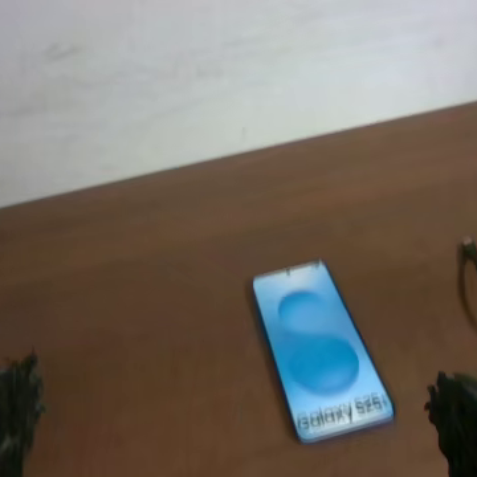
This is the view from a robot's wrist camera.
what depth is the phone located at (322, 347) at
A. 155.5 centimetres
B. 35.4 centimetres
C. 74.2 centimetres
B. 35.4 centimetres
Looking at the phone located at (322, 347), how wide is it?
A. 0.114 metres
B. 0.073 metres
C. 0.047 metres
B. 0.073 metres
